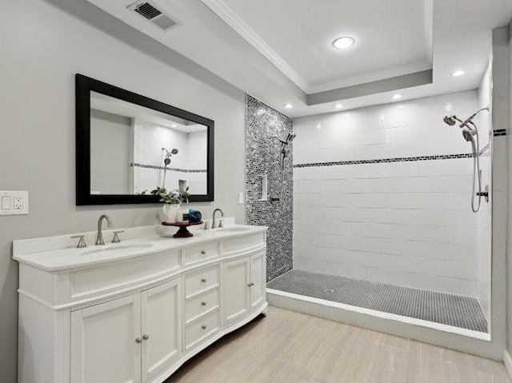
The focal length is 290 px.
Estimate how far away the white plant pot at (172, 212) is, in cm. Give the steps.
Opposite edges: (171, 203), (171, 223)
True size ≈ 14.6 cm
Apparent size = 223 - 203 = 20 px
Depth = focal length * true size / apparent size = 290 * 14.6 / 20 = 211.7 cm
